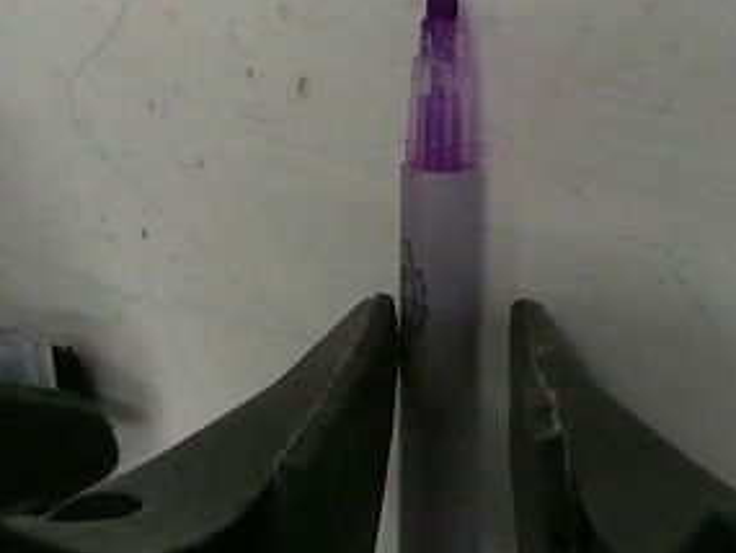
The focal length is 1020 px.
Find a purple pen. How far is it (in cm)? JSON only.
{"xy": [437, 228], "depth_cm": 14.6}
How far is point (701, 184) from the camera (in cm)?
13.7
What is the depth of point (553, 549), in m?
0.08
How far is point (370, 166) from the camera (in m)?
0.15
